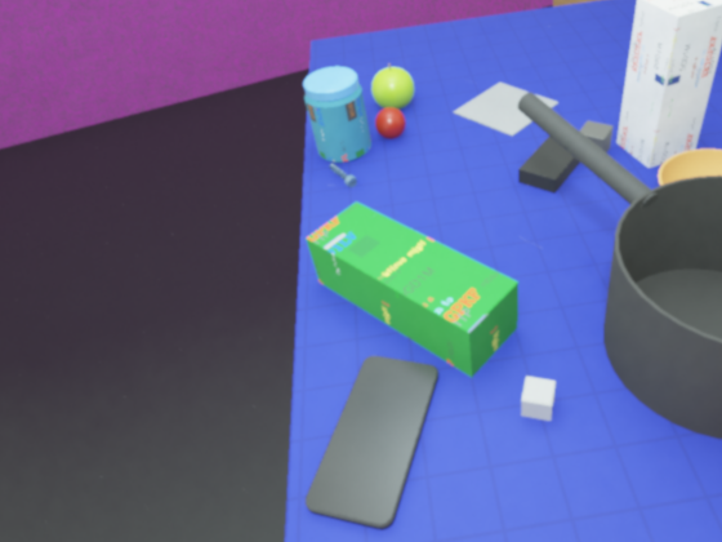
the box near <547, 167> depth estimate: 70.2 centimeters
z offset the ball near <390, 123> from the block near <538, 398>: 33.2 centimeters
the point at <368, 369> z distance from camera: 55.0 centimeters
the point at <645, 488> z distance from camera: 43.3 centimeters
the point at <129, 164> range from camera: 254.0 centimeters
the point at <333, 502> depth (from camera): 46.6 centimeters
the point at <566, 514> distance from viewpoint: 43.2 centimeters
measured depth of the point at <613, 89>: 84.7 centimeters
